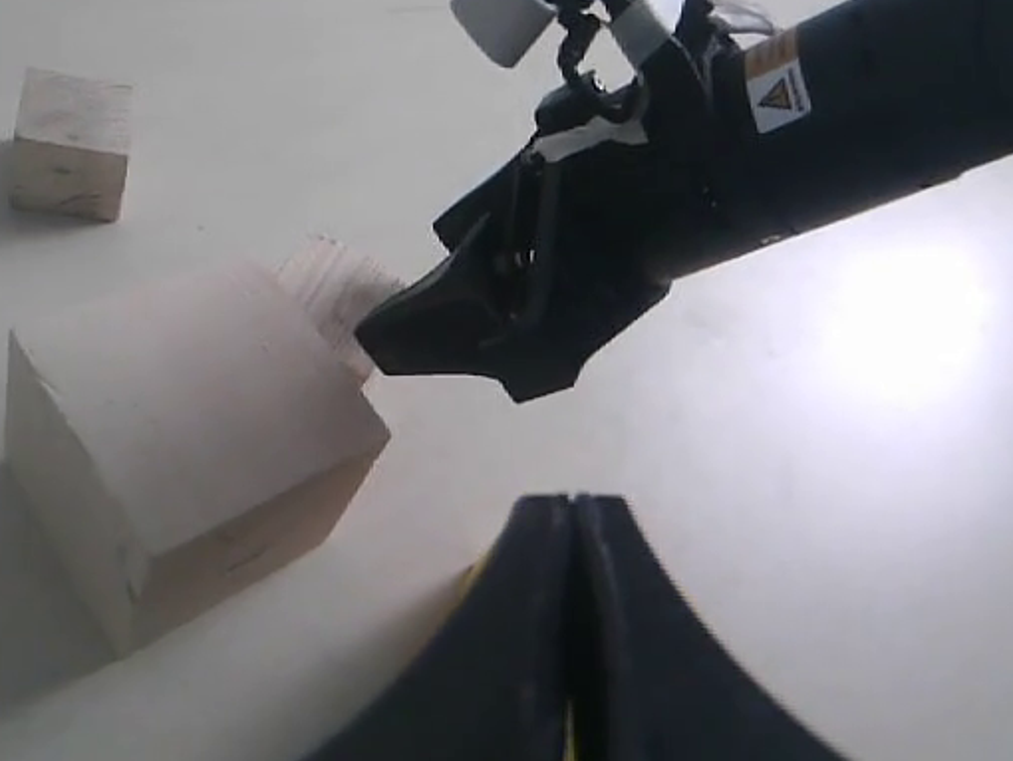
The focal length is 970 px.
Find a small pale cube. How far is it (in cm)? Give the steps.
Position in the image: (72, 142)
Edge pixels: (61, 213), (81, 77)
Span in pixels = √((81 - 61)² + (213 - 77)²) = 137 px
Real span ≈ 5.4 cm
Depth = focal length × real span / span in pixels = 970 × 5.4 / 137 = 38.2 cm
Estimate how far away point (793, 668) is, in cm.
41.7
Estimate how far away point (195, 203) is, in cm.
42.6
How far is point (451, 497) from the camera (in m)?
0.40
